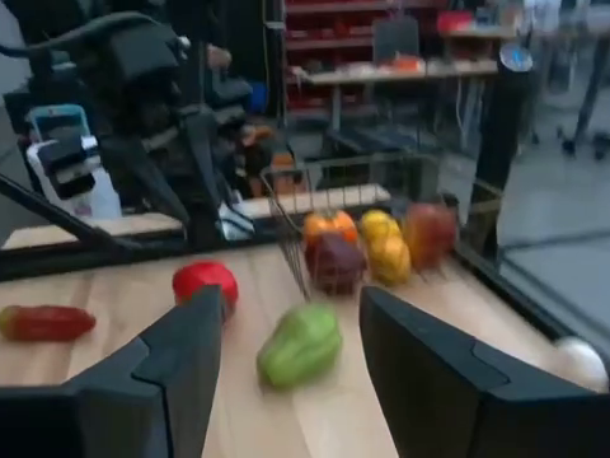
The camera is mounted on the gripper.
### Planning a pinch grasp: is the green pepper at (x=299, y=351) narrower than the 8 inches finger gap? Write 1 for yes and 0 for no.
1

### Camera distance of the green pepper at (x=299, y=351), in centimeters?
41.4 centimeters

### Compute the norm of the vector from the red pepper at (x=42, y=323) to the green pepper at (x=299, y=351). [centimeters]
31.4 centimeters

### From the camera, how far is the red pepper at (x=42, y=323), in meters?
0.498 meters

